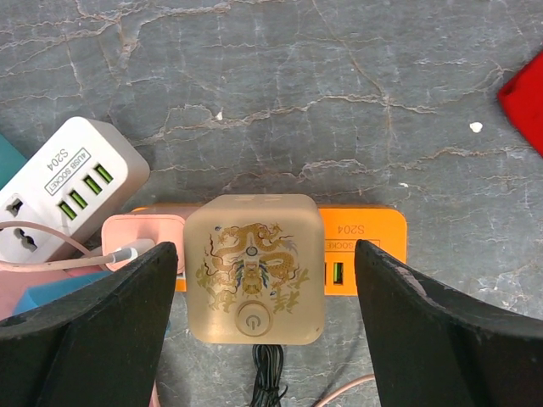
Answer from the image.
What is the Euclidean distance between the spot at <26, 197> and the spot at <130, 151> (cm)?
6.4 centimeters

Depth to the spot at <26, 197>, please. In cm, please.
21.2 centimeters

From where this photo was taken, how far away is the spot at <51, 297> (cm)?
16.1 centimeters

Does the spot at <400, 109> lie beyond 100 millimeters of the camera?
yes

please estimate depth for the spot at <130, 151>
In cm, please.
22.3 centimeters

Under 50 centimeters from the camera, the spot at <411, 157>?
yes

